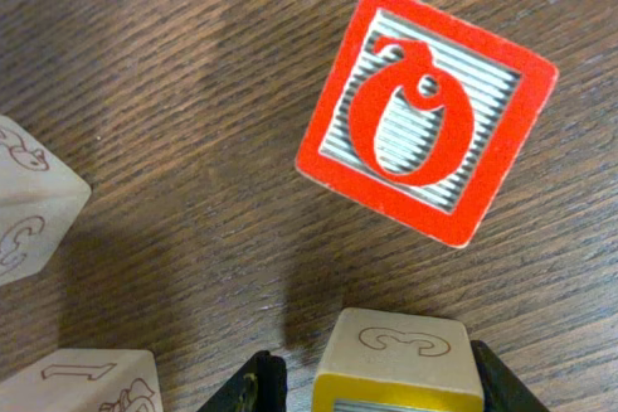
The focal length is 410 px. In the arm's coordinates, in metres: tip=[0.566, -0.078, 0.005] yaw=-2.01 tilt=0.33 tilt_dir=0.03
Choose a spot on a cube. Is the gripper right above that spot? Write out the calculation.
Cube: pixel (399, 397)
Spot straight below the gripper: (355, 372)
Offset right in the picture ~ 0.011 m
Offset up in the picture ~ 0.009 m (measured parallel to the ground, though from here the point appears below the landing spot)
Picture right, in the arm's axes = (cos(yaw), sin(yaw)) = (cos(-2.01), sin(-2.01)) = (-0.425, -0.905)
Picture up, in the arm's axes = (-sin(yaw), cos(yaw)) = (0.905, -0.425)
Move = offset right * picture right + offset up * picture up = 0.011 * (-0.425, -0.905) + 0.009 * (0.905, -0.425) = (0.003, -0.014) m
Goal = tip + move = (0.566, -0.078) + (0.003, -0.014) = (0.569, -0.092) m
Distance to move = sqrt(0.003**2 + (-0.014)**2) = 0.014 m
Lined up (within 0.02 m)? 0.014 < 0.02, so yes
